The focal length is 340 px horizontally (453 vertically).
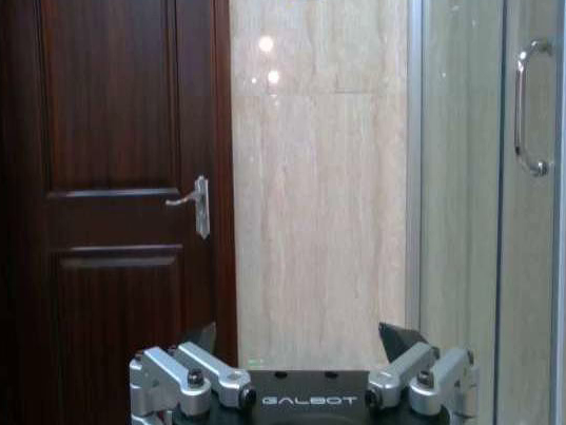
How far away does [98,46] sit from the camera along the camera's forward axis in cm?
108.0

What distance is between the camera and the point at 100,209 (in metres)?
1.100

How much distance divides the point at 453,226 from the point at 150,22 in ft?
3.253

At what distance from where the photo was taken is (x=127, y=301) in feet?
3.657

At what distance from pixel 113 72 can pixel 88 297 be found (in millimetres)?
560

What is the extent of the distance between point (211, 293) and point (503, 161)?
0.851m

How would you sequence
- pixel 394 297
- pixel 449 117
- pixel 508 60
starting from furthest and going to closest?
1. pixel 394 297
2. pixel 449 117
3. pixel 508 60

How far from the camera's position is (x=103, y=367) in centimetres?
112.5

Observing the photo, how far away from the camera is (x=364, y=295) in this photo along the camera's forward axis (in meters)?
1.022

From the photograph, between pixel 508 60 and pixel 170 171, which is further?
pixel 170 171

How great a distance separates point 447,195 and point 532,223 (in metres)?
0.266

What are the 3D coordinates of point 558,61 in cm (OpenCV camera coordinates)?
(43.3, -17.7, 53.5)

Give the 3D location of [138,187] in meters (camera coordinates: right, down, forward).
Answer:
(-0.469, -0.062, 1.098)

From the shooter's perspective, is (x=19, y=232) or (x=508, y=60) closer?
(x=508, y=60)

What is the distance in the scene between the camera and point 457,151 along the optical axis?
2.547ft

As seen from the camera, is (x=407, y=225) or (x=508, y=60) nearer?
(x=508, y=60)

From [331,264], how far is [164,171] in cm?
57.6

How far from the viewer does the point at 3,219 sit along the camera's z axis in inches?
41.90

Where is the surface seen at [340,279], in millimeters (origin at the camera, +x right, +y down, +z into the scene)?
(175, 152, 1019)

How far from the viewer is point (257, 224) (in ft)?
3.310

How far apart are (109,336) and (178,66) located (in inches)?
27.80

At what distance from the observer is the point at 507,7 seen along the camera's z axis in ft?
1.948

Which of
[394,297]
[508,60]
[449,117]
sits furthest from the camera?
[394,297]
